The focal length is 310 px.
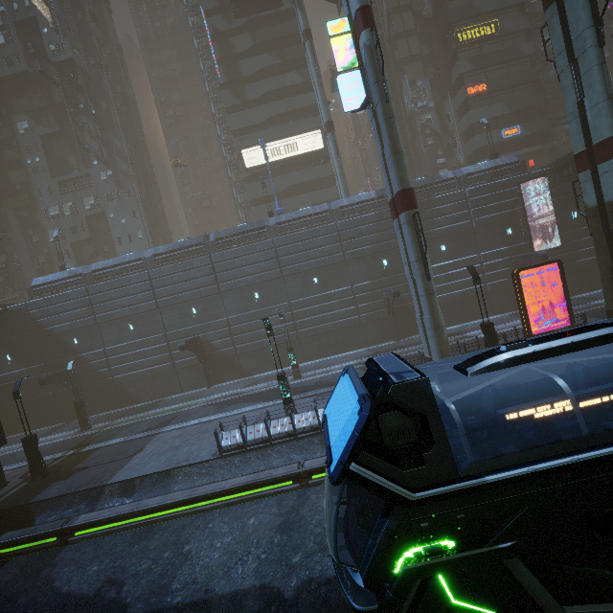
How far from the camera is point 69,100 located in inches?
1639

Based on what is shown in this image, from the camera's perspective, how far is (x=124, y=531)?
12.3 meters

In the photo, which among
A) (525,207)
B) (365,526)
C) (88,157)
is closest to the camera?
(365,526)

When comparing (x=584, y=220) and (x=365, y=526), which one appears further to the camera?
(x=584, y=220)

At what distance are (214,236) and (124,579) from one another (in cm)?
2472

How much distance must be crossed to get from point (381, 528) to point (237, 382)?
2460cm

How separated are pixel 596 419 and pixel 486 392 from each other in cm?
206

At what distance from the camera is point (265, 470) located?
12742 millimetres

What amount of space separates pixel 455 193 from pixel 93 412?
130 ft

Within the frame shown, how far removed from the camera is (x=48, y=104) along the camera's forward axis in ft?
137

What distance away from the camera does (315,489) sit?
468 inches

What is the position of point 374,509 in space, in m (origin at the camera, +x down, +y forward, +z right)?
(4.43, 6.70, 1.48)

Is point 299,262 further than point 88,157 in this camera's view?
No

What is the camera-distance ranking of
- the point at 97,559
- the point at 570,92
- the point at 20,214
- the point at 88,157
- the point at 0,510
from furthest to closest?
the point at 88,157
the point at 20,214
the point at 570,92
the point at 0,510
the point at 97,559

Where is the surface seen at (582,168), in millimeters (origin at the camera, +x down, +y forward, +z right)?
(-7648, 16938, 15270)

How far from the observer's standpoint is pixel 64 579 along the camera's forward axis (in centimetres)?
1049

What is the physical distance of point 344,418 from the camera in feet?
17.3

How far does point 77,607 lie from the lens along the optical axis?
9.23 meters

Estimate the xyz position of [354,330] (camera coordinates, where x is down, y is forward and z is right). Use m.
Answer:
(2.29, 28.73, 4.53)

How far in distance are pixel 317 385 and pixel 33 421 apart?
28876 millimetres

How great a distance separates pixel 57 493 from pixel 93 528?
12.2ft

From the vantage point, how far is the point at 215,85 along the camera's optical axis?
48.7 meters

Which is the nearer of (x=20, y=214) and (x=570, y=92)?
(x=570, y=92)
